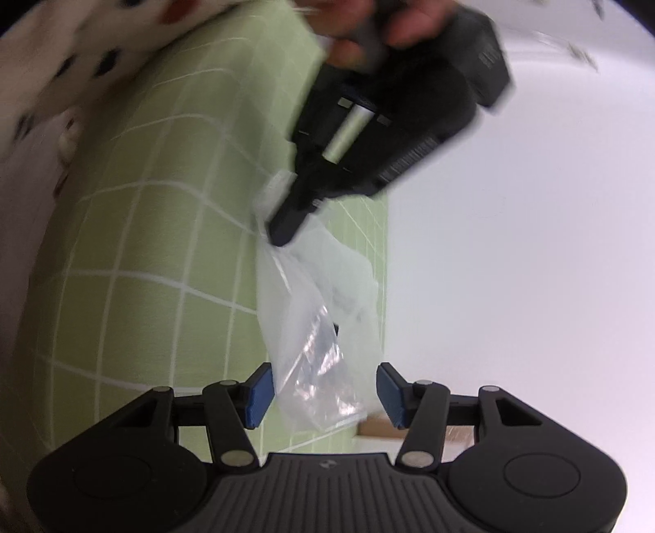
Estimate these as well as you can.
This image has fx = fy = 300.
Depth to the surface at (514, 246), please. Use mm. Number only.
480
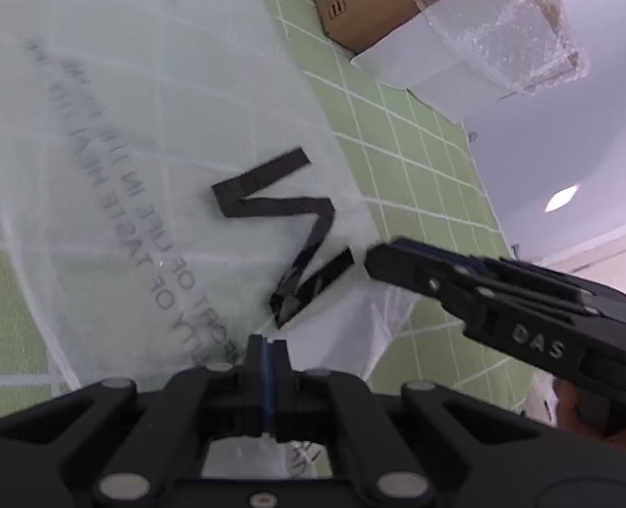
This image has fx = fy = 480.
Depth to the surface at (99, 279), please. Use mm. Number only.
141
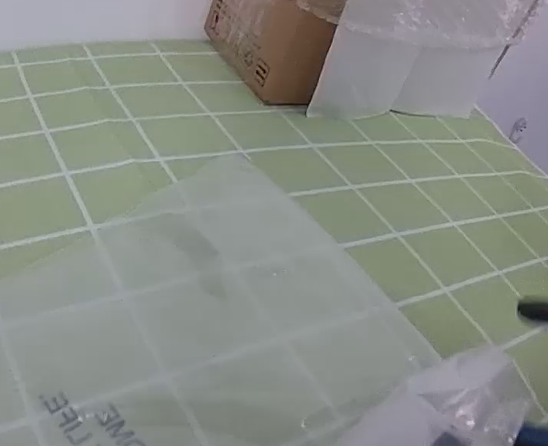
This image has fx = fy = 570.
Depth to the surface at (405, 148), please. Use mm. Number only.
379
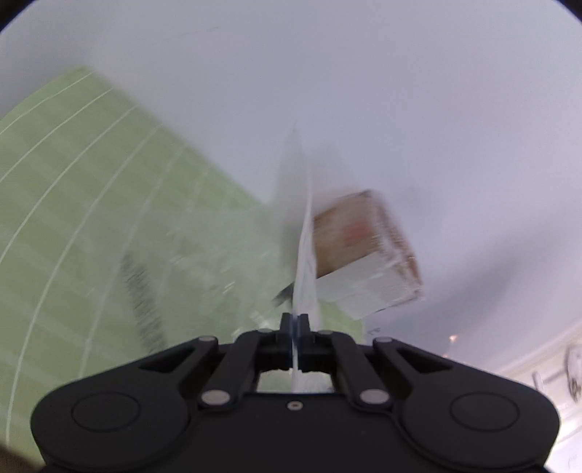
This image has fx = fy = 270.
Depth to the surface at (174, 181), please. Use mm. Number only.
293
